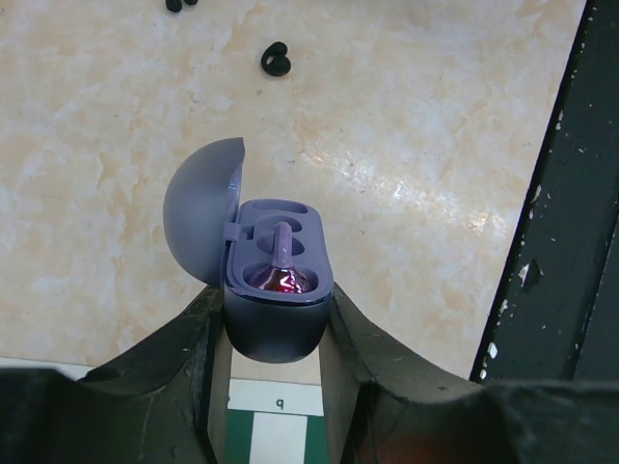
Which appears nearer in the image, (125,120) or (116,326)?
(116,326)

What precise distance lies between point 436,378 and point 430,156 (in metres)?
0.303

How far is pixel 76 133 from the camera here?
329mm

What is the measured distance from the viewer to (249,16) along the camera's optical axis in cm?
35.9

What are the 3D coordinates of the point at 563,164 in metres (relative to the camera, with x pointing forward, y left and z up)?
(0.366, -0.198, 0.053)

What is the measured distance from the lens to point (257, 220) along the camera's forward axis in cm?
13.0

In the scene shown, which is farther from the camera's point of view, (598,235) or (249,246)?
(598,235)

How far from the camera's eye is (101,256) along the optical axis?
1.038ft

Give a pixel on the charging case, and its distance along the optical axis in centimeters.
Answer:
(273, 337), 10.7 centimeters

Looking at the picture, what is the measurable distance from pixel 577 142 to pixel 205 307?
0.362 m

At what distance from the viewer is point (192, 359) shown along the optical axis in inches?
3.24

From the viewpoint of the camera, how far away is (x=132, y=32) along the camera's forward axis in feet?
1.137

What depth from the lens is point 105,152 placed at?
12.96 inches

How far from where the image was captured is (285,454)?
30.7 centimetres

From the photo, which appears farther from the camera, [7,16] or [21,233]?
[7,16]

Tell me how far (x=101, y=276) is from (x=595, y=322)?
36.2 centimetres

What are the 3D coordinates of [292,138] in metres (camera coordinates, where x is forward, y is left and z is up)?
(0.347, 0.014, 0.072)

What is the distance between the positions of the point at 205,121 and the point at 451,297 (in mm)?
228
